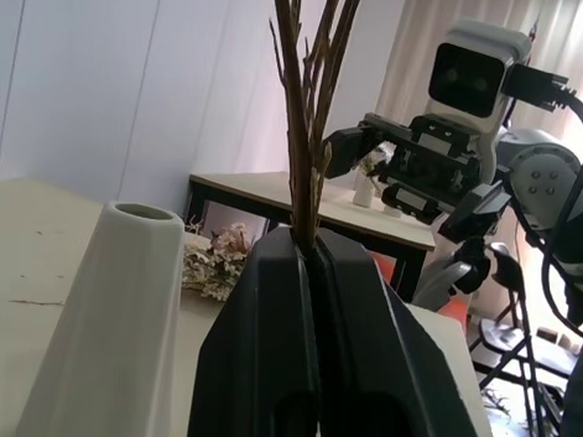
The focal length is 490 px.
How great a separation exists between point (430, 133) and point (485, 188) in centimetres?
4.6

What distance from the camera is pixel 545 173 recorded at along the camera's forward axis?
0.35m

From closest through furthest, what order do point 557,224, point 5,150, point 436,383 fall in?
point 436,383 → point 557,224 → point 5,150

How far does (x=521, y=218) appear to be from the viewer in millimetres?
373

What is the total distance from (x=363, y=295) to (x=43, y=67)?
0.94 meters

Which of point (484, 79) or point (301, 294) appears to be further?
point (484, 79)

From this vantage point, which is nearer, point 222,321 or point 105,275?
point 222,321

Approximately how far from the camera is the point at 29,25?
2.594ft

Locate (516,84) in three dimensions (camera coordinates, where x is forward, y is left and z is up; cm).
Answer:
(26.2, -11.8, 7.0)

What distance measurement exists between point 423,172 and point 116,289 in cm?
18.9

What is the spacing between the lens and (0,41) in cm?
75.6

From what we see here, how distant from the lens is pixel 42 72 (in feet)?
2.77

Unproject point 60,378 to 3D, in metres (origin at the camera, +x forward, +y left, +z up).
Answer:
(0.244, 0.118, -0.082)

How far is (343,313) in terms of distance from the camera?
67 mm

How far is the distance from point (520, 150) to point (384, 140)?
10.9cm

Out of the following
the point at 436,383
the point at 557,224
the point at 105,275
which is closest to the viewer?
the point at 436,383

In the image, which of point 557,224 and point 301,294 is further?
point 557,224

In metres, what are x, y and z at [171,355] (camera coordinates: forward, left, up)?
(0.261, 0.064, -0.074)

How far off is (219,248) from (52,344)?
0.30 m

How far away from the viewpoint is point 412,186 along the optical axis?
30.7 centimetres

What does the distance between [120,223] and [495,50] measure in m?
0.22

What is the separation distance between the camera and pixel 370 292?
7.1cm

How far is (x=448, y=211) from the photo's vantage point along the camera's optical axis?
29.8 cm
